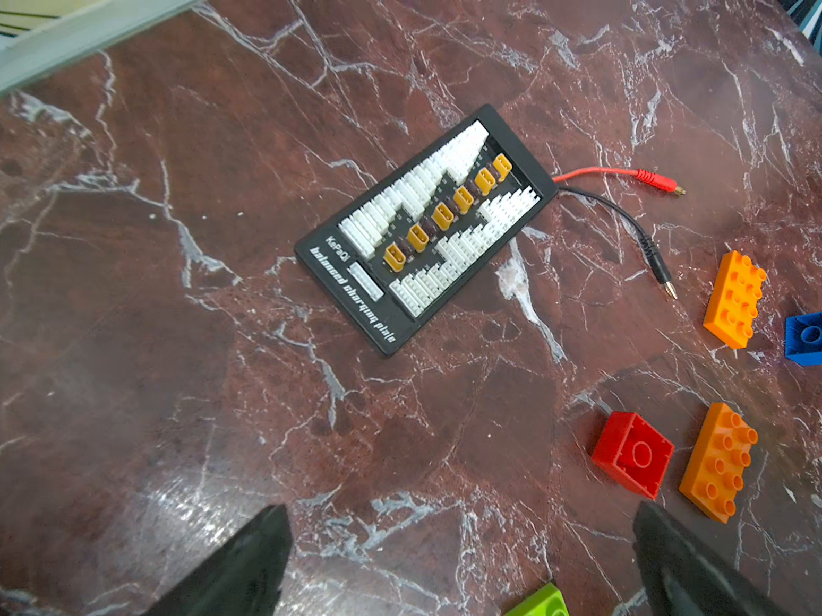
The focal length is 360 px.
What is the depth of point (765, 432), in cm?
25.9
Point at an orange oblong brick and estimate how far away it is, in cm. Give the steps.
Pixel: (711, 483)
Edge pixels: (703, 511), (739, 415)
Size in pixels = √((739 - 703)² + (511 - 415)²) = 103 px
Real size ≈ 6.4 cm
Distance = focal length · real size / size in pixels = 360 · 6.4 / 103 = 22.4 cm
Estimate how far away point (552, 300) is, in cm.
22.5
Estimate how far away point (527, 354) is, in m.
0.213
